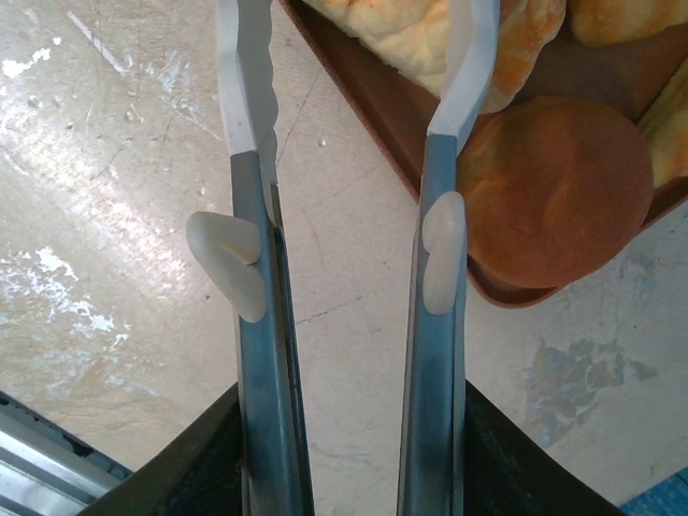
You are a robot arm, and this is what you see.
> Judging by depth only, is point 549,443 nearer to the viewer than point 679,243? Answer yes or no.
no
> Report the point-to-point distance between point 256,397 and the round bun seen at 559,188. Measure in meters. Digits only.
0.153
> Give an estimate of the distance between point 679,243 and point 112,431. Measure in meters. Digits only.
0.364
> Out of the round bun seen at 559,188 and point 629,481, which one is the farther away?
point 629,481
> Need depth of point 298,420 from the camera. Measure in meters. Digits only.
0.078
